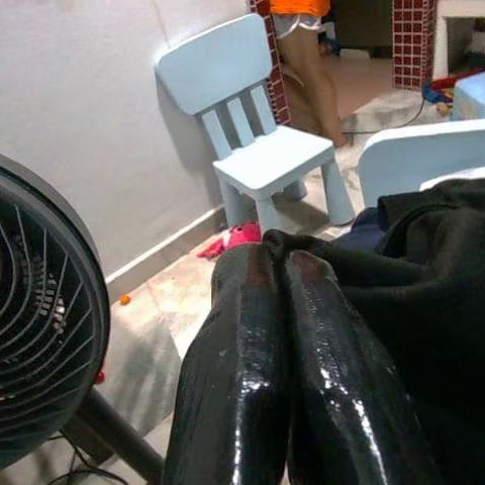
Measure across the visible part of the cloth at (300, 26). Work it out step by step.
Physical span ≈ 14.9 cm
Edge pixels: (274, 26), (319, 26)
Span in pixels = 319 − 274 = 45 px
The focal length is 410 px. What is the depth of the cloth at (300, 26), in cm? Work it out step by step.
Distance from the camera = focal length × physical span / span in pixels = 410 × 14.9 / 45 = 135.8 cm
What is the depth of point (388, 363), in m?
0.063
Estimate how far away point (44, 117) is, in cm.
103.1
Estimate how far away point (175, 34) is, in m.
1.152
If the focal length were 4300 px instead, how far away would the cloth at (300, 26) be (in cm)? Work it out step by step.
Distance from the camera = focal length × physical span / span in pixels = 4300 × 14.9 / 45 = 1423.8 cm
